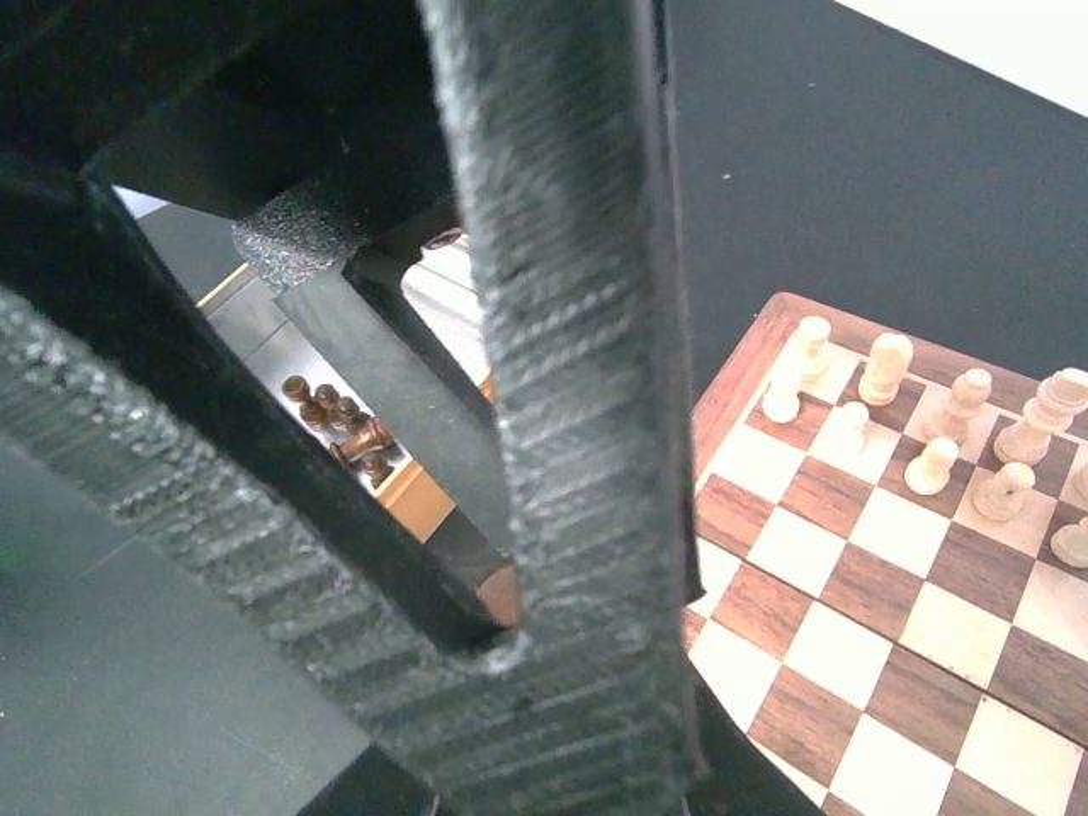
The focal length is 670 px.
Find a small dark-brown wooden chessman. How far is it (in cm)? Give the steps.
Pixel: (296, 390)
Edge pixels: (288, 377), (323, 427)
Size in the image = √((323 - 288)² + (427 - 377)²) = 61 px
True size ≈ 3.4 cm
Depth = focal length · true size / size in the image = 670 · 3.4 / 61 = 37.3 cm
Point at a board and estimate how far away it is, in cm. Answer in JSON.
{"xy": [889, 638], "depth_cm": 24.7}
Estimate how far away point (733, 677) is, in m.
0.249
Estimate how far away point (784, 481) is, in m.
0.288
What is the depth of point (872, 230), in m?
0.391
